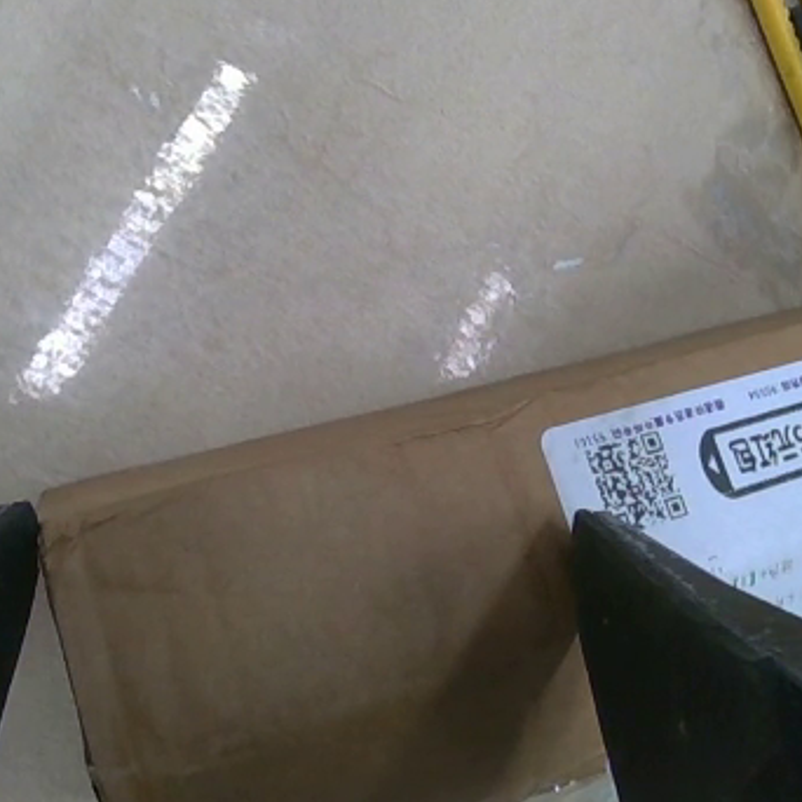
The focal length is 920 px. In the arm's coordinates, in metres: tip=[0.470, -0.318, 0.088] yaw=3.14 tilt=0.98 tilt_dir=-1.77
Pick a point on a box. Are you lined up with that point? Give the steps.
Box: at (317, 622)
Spot straight below the gripper: (300, 528)
Error right in the image ≈ 0.001 m
Error up in the image ≈ -0.014 m
Image right, in the arm's axes = (cos(yaw), sin(yaw)) = (cos(3.14), sin(3.14)) = (-1.000, 0.002)
Image up, in the arm's axes = (-sin(yaw), cos(yaw)) = (-0.002, -1.000)
Move = error right × image right + error up × image up = 0.001 × (-1.000, 0.002) + (-0.014) × (-0.002, -1.000) = (-0.001, 0.014) m
New position = tip + move = (0.470, -0.318) + (-0.001, 0.014) = (0.469, -0.304) m
Distance to move = √((-0.001)² + 0.014²) = 0.014 m
Lined up (within 0.02 m)? 0.014 < 0.02, so yes
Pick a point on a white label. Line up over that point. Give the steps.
White label: at (770, 474)
Spot straight below the gripper: (300, 528)
Error right in the image ≈ 0.087 m
Error up in the image ≈ 0.009 m
Image right, in the arm's axes = (cos(yaw), sin(yaw)) = (cos(3.14), sin(3.14)) = (-1.000, 0.002)
Image up, in the arm's axes = (-sin(yaw), cos(yaw)) = (-0.002, -1.000)
Move = error right × image right + error up × image up = 0.087 × (-1.000, 0.002) + 0.009 × (-0.002, -1.000) = (-0.087, -0.009) m
New position = tip + move = (0.470, -0.318) + (-0.087, -0.009) = (0.383, -0.327) m
Distance to move = √((-0.087)² + (-0.009)²) = 0.087 m
Lined up before moving (within 0.02 m)? 0.087 ≥ 0.02, so no
